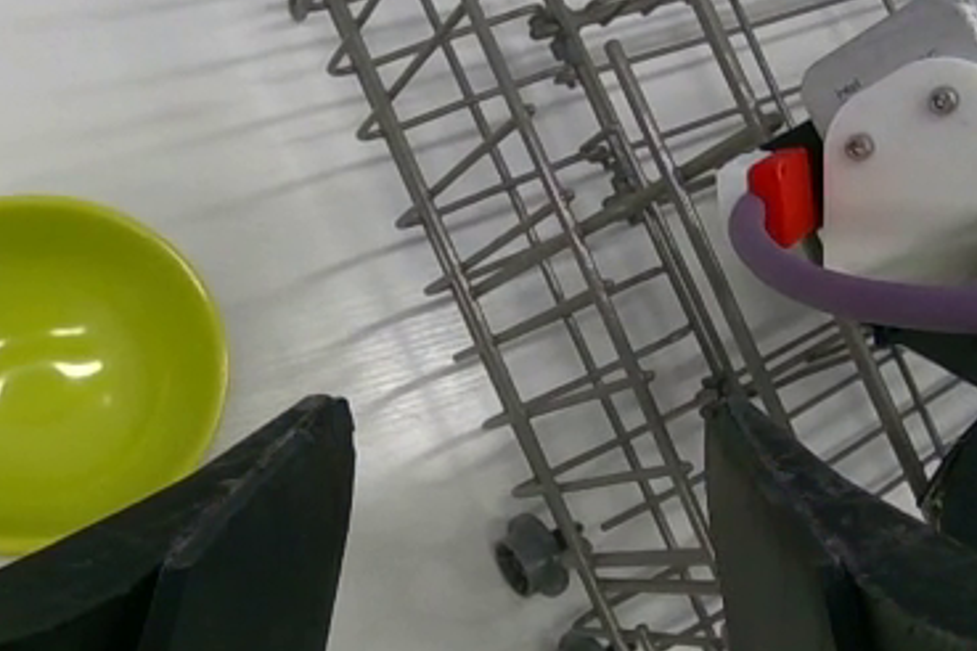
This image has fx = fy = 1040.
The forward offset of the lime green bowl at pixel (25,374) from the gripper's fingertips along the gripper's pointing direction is 11.8cm.
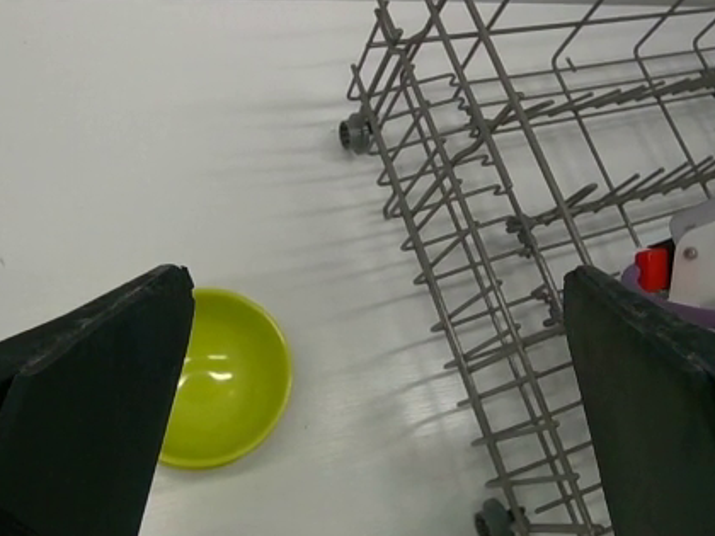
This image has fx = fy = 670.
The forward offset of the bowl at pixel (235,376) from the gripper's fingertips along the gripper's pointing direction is 11.3cm.
